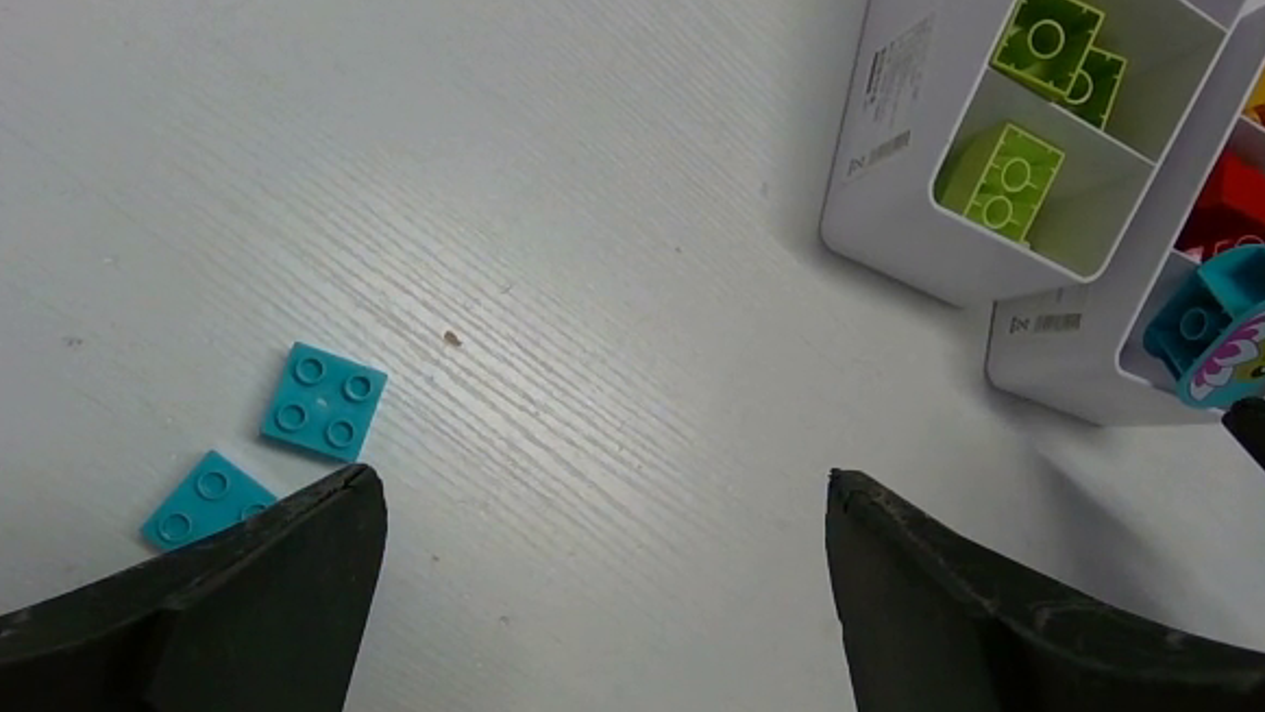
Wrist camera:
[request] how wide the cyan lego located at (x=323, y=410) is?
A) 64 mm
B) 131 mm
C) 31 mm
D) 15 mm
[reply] C)
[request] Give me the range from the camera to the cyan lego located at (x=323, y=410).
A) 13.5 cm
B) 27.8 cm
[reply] B)
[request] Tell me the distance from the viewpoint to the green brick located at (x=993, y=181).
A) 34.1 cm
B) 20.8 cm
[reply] A)
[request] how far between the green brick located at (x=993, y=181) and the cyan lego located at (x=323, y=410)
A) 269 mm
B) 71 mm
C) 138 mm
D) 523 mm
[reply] A)
